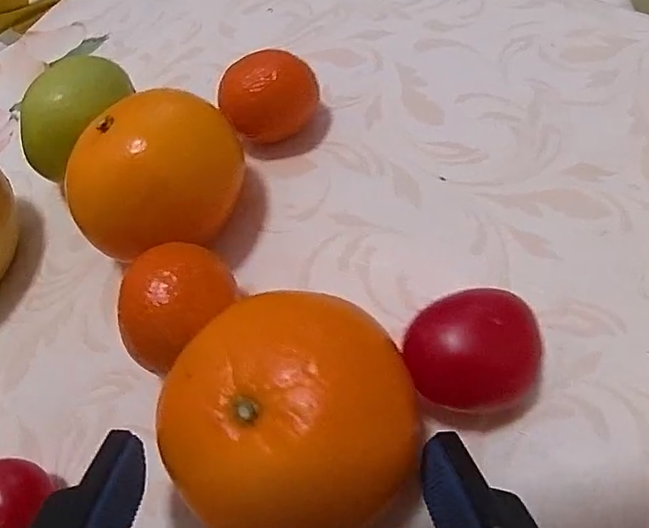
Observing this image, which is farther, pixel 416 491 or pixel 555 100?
pixel 555 100

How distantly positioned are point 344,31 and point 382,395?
17.6cm

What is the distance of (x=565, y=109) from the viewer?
17.0 centimetres

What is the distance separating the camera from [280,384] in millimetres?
95

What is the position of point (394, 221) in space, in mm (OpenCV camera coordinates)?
(22, -13, 161)

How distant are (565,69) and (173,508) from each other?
0.205 metres

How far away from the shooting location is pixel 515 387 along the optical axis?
0.370 ft

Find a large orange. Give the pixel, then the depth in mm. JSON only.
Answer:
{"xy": [287, 423], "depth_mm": 92}

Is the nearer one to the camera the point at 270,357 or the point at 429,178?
the point at 270,357

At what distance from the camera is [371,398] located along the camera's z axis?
0.097 meters

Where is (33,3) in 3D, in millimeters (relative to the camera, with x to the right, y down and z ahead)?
(-510, -488, 757)

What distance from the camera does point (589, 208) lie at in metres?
0.148

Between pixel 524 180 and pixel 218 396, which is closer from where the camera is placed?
pixel 218 396

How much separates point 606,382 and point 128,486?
119 mm

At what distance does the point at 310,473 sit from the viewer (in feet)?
0.295

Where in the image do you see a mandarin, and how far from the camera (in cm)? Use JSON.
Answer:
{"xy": [173, 303], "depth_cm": 12.6}

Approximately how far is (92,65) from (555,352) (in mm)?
185

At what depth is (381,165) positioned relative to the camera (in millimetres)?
173

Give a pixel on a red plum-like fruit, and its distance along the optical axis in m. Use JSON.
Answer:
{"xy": [472, 347], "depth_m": 0.111}

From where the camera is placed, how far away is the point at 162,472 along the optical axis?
0.441 feet
